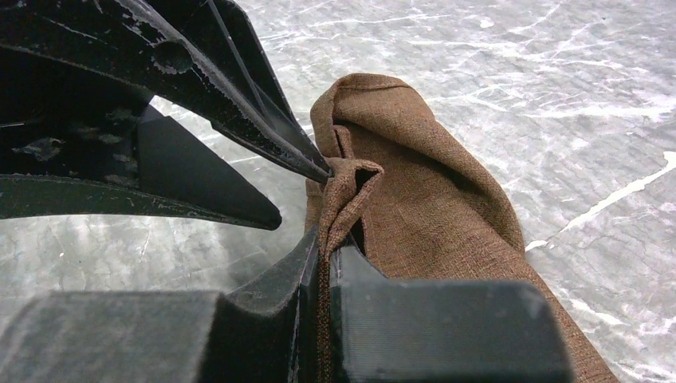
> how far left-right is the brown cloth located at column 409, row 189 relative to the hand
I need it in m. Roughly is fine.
right: 0.04 meters
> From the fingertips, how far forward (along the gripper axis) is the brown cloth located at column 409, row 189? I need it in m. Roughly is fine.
0.03 meters
